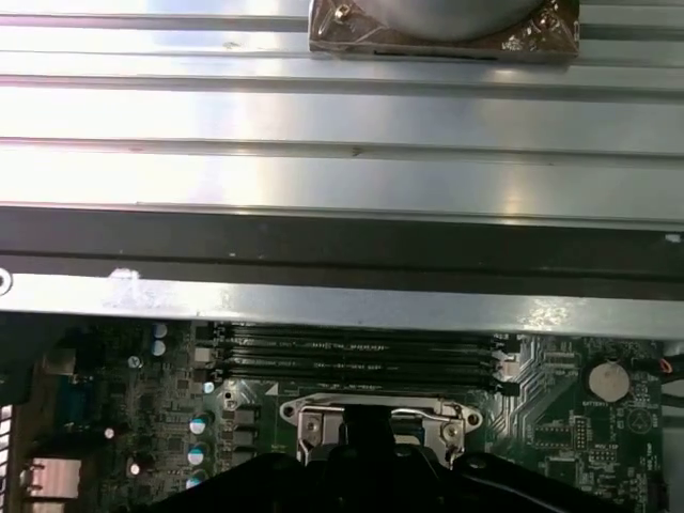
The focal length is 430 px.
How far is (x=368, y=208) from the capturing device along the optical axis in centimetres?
25.1

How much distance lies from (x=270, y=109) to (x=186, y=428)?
185mm

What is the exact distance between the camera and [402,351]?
217 millimetres

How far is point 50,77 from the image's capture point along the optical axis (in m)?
0.259

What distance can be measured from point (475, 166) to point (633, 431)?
0.534 feet

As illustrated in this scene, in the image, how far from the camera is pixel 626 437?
213mm

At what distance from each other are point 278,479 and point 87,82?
0.266m

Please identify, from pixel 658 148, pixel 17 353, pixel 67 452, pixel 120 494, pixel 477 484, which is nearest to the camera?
pixel 477 484

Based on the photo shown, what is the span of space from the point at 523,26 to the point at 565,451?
0.773 ft

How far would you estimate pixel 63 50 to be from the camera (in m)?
0.260

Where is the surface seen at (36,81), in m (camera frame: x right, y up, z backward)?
(-0.186, 0.111, -0.258)

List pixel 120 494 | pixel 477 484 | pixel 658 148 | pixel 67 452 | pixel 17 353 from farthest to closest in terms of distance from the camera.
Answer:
pixel 658 148 → pixel 120 494 → pixel 67 452 → pixel 17 353 → pixel 477 484

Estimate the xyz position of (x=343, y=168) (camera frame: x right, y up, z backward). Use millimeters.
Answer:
(3, 56, -254)

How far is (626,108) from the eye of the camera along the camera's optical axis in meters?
0.250

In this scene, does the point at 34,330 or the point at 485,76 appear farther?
the point at 485,76

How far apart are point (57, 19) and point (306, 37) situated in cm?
15.6

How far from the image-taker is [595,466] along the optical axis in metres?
0.212

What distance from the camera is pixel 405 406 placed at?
21.3 cm

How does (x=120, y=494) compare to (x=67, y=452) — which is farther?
(x=120, y=494)

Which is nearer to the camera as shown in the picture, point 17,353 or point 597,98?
point 17,353

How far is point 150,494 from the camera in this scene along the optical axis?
0.215 meters

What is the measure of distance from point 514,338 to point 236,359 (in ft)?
0.457

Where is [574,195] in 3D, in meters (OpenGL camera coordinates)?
(0.137, 0.039, -0.246)
